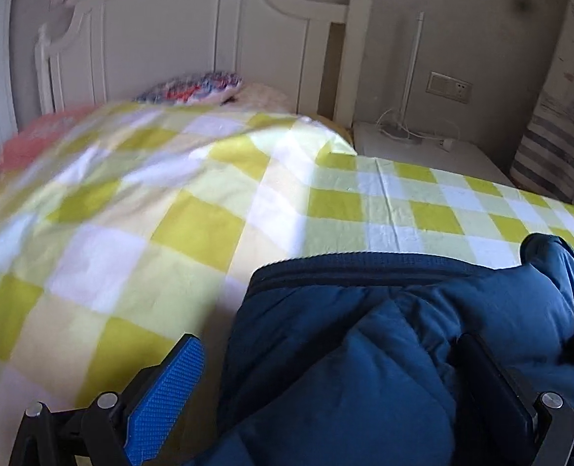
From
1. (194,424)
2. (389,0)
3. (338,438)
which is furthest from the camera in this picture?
(389,0)

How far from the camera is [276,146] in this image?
34.1 cm

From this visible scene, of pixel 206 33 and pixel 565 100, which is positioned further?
pixel 206 33

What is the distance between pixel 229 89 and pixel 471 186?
2.363ft

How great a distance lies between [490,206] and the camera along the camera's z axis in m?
0.351

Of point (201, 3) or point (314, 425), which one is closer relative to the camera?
point (314, 425)

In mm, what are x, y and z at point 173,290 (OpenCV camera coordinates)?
(-69, 33, 173)

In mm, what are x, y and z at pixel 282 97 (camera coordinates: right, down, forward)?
(-25, -474, 998)

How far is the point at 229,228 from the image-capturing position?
22.9cm

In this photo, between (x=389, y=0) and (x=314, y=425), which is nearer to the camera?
(x=314, y=425)

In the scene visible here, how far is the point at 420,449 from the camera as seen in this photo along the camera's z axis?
0.070 m

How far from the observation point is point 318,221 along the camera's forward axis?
0.300 m

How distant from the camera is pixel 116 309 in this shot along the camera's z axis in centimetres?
15.2

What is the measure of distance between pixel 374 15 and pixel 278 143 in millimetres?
868

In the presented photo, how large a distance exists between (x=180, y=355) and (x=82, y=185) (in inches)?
8.93

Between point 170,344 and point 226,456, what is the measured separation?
0.279ft

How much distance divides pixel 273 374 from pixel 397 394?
0.048 metres

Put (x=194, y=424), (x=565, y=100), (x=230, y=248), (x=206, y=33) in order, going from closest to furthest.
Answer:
(x=194, y=424), (x=230, y=248), (x=565, y=100), (x=206, y=33)

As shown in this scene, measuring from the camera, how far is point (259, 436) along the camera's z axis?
0.083 m

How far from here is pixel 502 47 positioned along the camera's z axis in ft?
2.547

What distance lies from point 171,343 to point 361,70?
1.087 meters

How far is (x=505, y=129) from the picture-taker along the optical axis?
0.973 meters

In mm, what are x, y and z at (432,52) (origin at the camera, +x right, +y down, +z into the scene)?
(496, -667, 872)
